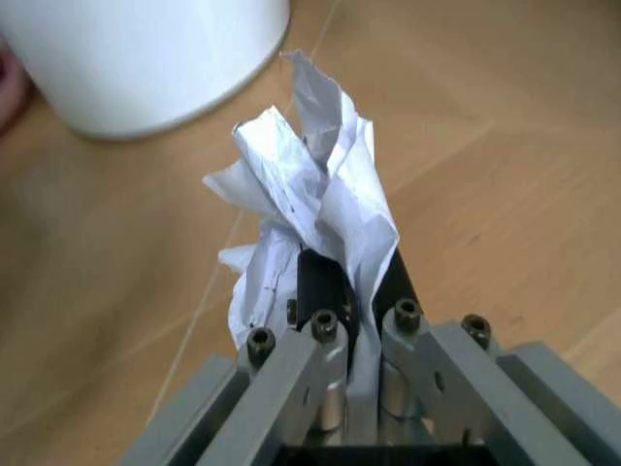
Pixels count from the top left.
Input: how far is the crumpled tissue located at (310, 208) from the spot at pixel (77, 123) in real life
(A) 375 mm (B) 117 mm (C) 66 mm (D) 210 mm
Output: (A) 375 mm
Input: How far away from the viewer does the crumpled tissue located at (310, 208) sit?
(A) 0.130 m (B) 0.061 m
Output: (A) 0.130 m
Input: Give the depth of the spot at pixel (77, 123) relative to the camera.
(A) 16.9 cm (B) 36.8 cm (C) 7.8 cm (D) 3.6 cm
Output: (B) 36.8 cm
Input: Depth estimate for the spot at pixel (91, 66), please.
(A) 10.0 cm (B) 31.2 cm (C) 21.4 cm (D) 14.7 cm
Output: (B) 31.2 cm
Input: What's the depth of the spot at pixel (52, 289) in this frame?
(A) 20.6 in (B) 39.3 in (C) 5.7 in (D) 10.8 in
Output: (D) 10.8 in
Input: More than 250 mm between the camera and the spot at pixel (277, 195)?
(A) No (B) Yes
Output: (A) No
